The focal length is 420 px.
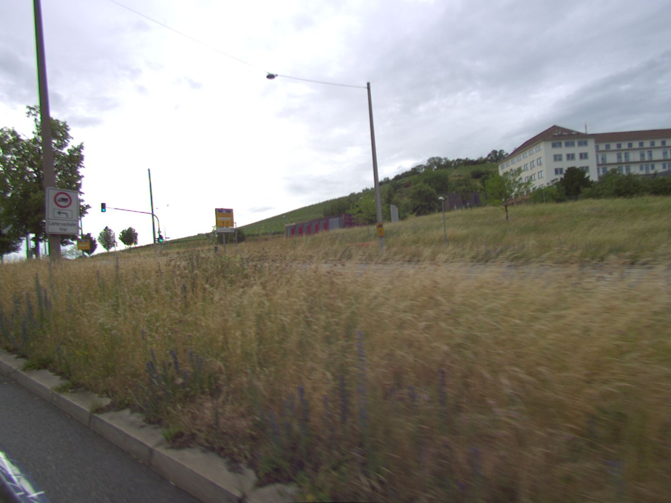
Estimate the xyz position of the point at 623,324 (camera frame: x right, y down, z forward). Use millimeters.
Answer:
(2243, 551, 3264)

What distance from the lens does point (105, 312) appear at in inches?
293

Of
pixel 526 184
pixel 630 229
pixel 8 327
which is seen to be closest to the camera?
pixel 8 327

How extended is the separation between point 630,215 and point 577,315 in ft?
117

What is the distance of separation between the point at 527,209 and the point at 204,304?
42337 millimetres

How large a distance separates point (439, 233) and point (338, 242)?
11176 mm

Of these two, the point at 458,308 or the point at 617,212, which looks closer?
the point at 458,308

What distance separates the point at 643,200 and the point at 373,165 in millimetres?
25533

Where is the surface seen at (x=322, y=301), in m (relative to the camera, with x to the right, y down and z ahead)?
(-0.19, 0.70, 6.02)

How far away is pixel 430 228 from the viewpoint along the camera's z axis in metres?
39.5

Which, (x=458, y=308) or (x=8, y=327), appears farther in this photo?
(x=8, y=327)

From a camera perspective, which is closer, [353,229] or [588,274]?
[588,274]

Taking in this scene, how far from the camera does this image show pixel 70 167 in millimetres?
21905

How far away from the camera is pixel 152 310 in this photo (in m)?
7.72

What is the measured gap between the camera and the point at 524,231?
32659 mm

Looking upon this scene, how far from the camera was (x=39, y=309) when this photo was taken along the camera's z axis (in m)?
7.21

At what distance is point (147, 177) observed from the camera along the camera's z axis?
182 feet

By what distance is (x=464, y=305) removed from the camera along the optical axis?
408 cm

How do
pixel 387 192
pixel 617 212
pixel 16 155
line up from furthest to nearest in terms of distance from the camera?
1. pixel 387 192
2. pixel 617 212
3. pixel 16 155

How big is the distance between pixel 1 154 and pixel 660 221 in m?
37.9

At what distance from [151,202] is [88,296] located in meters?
52.4

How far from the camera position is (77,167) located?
21.9 metres

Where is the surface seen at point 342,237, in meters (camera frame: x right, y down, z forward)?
(0.78, -1.51, 46.32)
